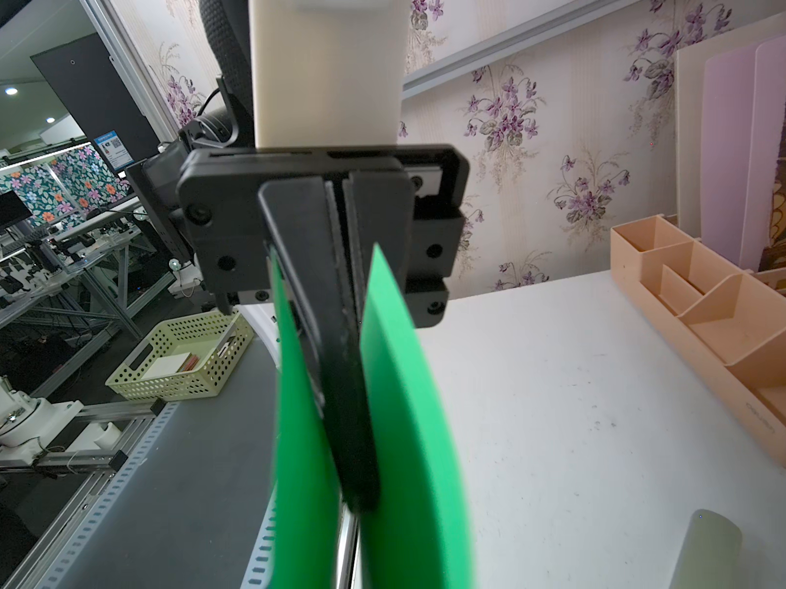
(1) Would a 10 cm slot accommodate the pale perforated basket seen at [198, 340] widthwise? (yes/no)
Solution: No
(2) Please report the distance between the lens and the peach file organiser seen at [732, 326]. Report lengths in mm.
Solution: 402
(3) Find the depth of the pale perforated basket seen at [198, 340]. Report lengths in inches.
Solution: 35.6
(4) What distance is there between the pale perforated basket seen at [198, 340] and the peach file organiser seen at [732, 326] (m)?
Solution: 1.008
